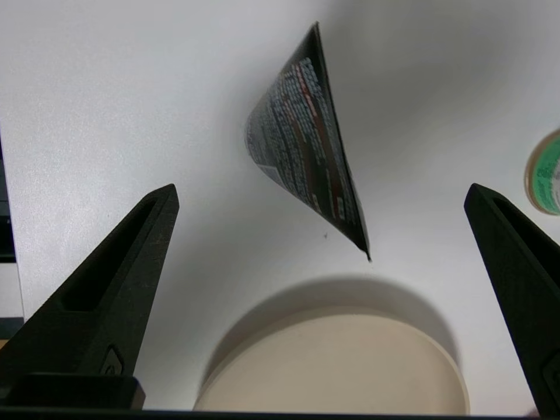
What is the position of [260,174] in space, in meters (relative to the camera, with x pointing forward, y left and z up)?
(0.255, 0.013, 0.023)

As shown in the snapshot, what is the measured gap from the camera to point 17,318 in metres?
0.352

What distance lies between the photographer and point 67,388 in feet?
0.200

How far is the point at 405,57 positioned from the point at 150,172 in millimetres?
184

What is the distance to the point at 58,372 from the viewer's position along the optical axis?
65 millimetres

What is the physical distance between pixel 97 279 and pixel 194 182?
163 millimetres

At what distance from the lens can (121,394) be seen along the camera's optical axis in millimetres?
61

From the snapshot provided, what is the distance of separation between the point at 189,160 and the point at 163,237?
13.8 cm

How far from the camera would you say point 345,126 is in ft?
0.845

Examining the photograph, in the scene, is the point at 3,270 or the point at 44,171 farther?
the point at 3,270

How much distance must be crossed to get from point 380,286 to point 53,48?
26.4 cm

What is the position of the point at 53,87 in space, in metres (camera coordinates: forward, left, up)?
(0.221, 0.130, 0.070)

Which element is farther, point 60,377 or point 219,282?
point 219,282

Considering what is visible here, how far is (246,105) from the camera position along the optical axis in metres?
0.243

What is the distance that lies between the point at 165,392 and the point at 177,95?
0.207m

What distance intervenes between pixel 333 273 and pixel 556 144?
0.189 m

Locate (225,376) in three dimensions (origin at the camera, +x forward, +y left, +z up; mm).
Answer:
(273, 39, -121)

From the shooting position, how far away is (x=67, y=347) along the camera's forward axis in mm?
70

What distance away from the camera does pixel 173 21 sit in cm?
22.6

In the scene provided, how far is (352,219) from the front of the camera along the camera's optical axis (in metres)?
0.135

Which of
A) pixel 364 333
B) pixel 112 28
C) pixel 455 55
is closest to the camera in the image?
pixel 112 28

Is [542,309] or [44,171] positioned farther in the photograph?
[44,171]

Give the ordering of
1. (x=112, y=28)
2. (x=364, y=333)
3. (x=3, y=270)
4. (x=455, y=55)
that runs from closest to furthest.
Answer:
(x=112, y=28), (x=455, y=55), (x=364, y=333), (x=3, y=270)
